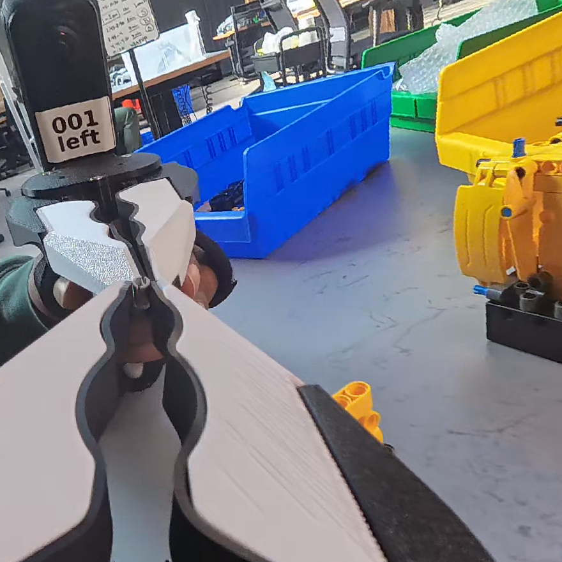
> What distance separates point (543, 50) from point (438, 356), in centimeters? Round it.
32 cm
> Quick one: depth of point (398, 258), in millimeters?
443 mm
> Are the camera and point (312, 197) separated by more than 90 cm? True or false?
false
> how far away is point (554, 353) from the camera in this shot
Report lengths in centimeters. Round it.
30 cm
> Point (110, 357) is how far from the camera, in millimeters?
97 mm
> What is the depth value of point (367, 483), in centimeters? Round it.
8 cm
